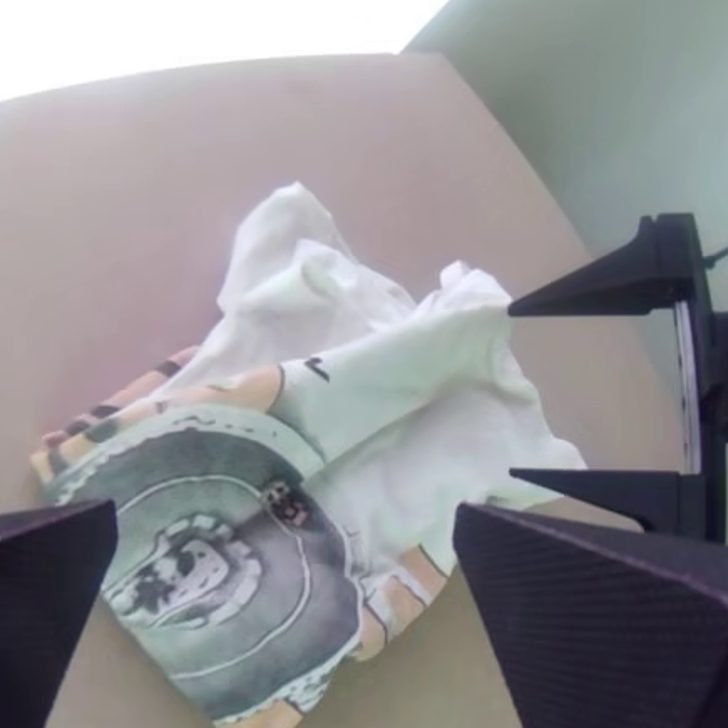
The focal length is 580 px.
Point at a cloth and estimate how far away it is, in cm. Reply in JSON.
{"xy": [287, 459], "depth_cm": 25.9}
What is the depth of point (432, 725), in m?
0.310
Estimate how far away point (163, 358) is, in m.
0.315
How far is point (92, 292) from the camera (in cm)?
30.9
